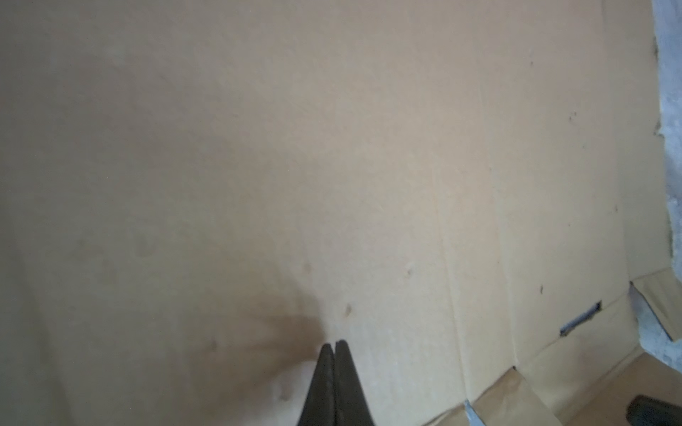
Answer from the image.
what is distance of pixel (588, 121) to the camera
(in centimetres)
19 centimetres
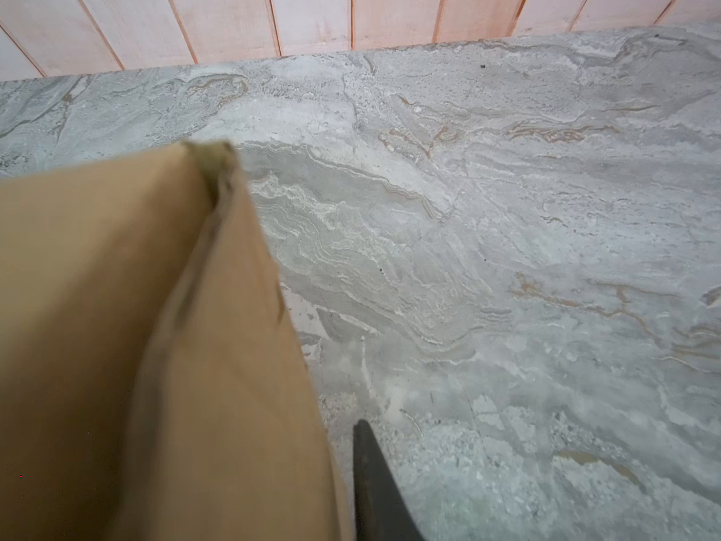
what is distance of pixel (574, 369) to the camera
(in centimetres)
17 centimetres
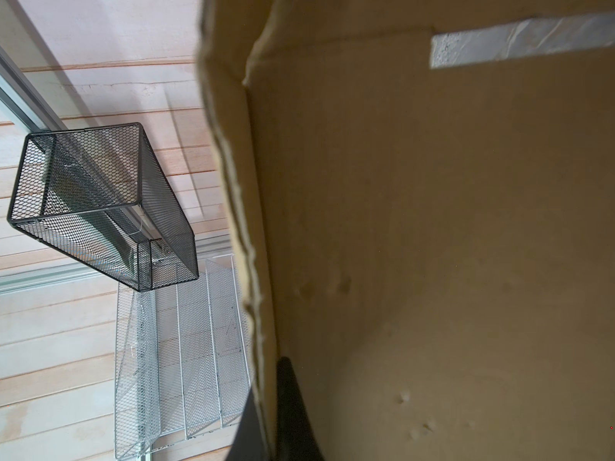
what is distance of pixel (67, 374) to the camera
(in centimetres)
54 centimetres
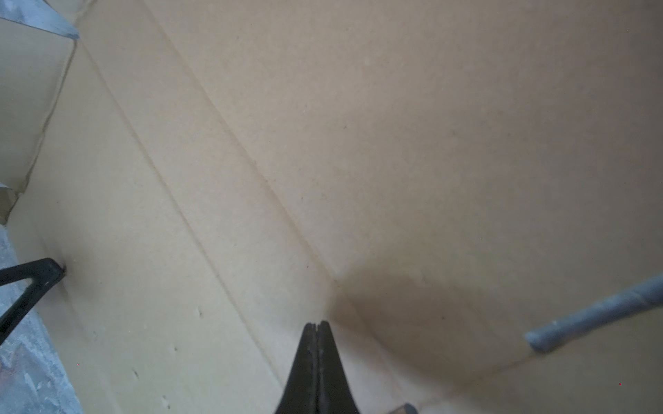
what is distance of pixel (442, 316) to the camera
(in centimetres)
9 centimetres
